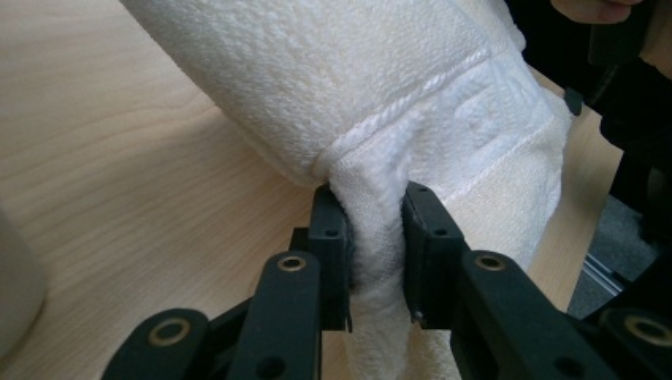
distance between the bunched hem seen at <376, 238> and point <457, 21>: 7.8 cm
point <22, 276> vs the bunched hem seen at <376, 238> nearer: The bunched hem seen at <376, 238>
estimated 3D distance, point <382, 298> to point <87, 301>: 12.5 cm
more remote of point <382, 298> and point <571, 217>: Point <571, 217>
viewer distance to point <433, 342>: 9.2 cm
